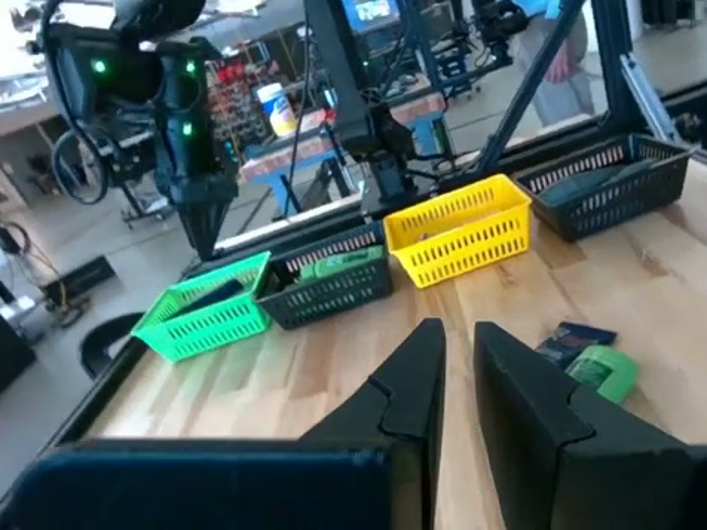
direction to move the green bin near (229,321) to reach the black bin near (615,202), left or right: right
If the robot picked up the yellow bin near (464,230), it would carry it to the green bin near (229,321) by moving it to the left in the frame.
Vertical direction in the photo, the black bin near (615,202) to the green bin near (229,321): down.
